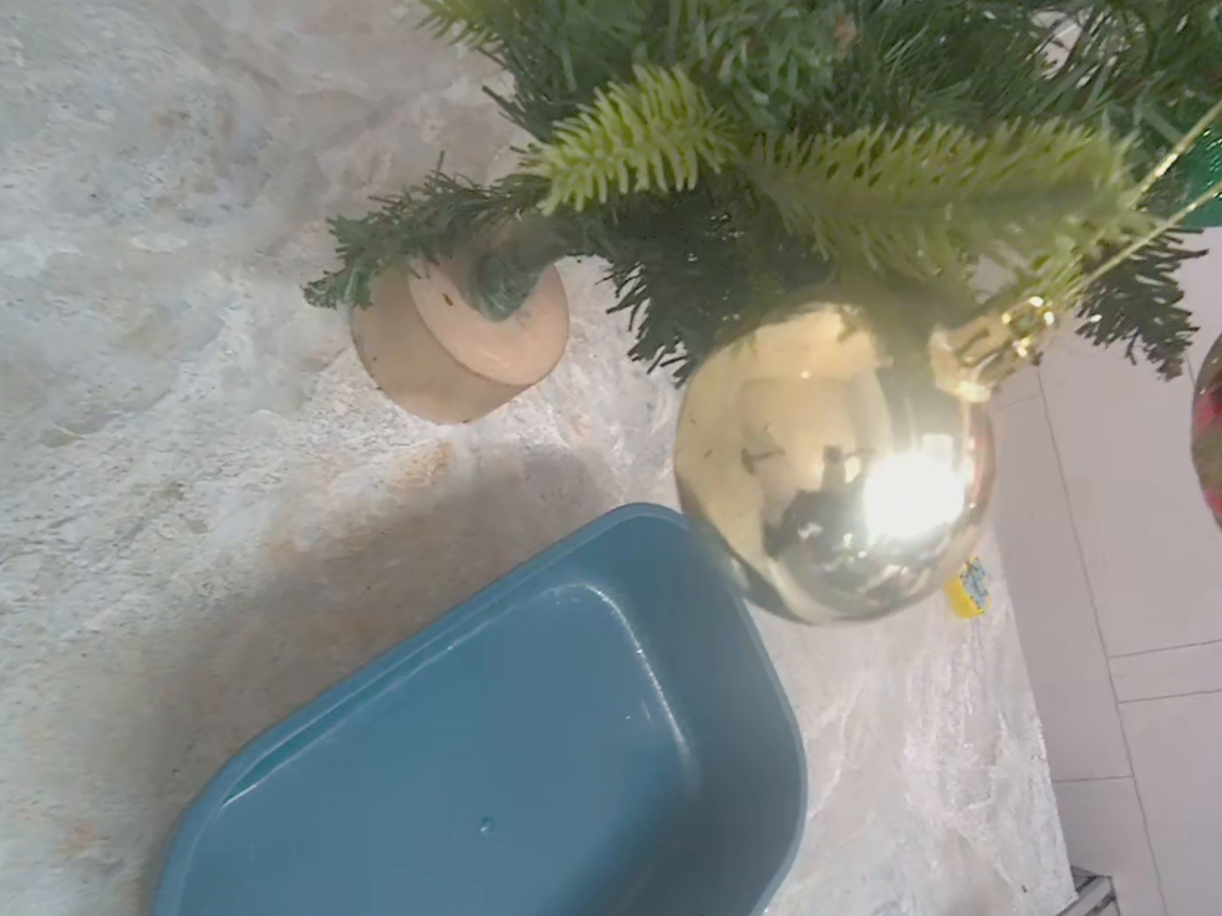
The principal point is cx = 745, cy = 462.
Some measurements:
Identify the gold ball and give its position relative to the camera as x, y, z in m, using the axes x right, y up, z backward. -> (0.018, 0.012, -0.132)
